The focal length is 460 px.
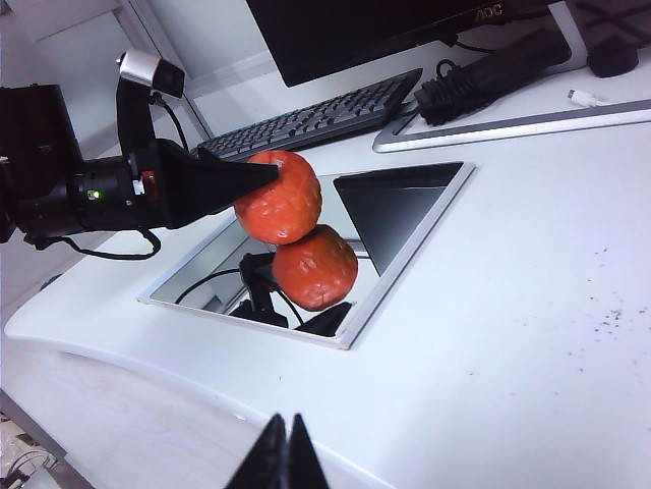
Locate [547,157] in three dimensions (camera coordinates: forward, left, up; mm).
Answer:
(341, -159, 63)

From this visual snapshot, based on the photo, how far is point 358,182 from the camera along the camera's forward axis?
0.44 metres

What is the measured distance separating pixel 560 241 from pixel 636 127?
5.13 inches

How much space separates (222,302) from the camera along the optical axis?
365 millimetres

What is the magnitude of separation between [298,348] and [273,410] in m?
0.04

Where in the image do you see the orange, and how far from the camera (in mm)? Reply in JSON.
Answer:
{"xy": [280, 197], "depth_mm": 345}

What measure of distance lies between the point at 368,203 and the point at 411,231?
0.249 feet

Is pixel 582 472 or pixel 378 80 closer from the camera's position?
pixel 582 472

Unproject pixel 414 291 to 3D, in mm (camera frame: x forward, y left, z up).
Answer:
(279, -50, -30)

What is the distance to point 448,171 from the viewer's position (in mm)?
378

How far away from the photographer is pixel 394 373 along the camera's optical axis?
0.767ft

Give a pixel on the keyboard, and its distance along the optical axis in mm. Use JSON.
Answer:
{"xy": [316, 116], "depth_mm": 628}

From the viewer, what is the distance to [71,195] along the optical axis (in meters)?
0.33

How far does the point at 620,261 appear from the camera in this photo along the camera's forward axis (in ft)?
0.76

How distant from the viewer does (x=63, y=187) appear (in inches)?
12.84

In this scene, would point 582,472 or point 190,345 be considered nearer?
point 582,472

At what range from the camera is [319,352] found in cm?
27.0

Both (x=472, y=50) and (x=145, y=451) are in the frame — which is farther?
(x=472, y=50)

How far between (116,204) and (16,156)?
2.71 inches

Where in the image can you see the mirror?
(407, 246)
